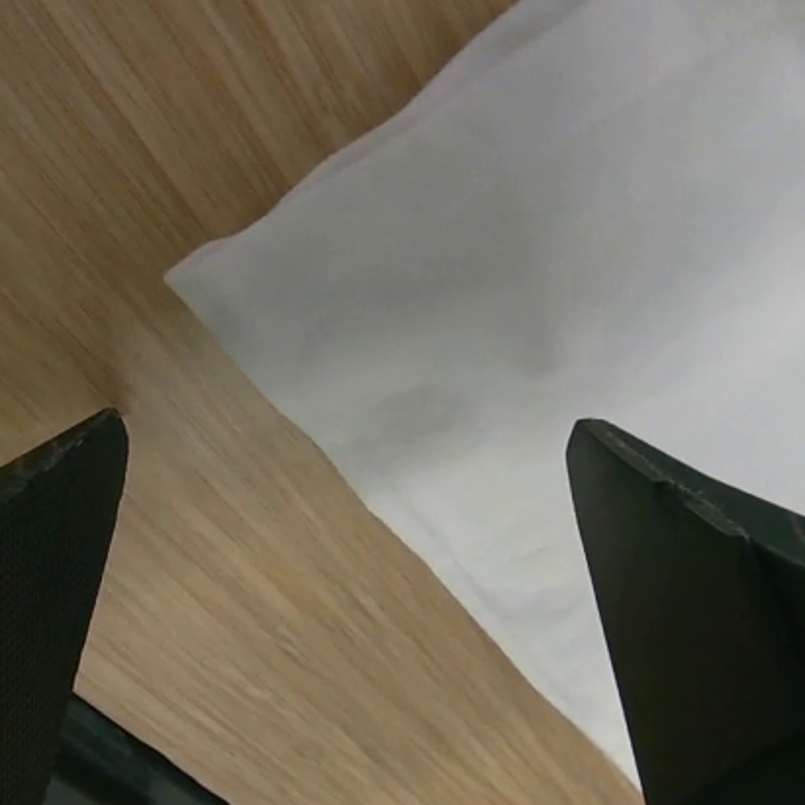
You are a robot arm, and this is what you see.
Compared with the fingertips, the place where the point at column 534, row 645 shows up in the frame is lower.
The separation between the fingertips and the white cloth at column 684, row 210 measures 8 centimetres.
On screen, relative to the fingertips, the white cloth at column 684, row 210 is higher.
